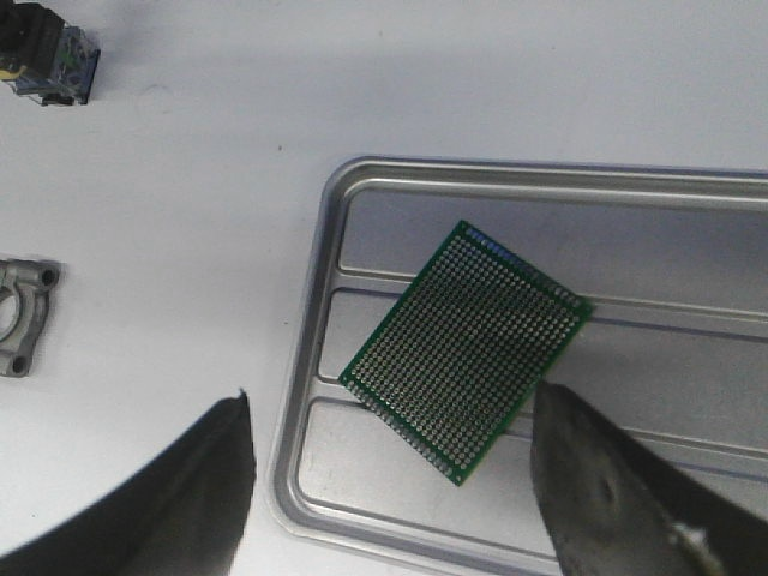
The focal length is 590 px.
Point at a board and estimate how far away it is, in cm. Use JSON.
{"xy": [467, 349], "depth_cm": 22.2}
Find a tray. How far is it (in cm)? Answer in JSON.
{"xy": [359, 191], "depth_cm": 25.1}
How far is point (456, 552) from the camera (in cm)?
20.6
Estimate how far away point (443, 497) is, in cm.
21.2
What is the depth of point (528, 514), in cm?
20.3
